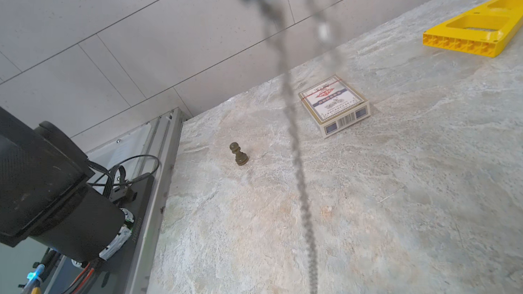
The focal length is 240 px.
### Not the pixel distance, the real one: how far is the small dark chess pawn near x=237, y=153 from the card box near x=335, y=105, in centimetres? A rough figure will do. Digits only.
13

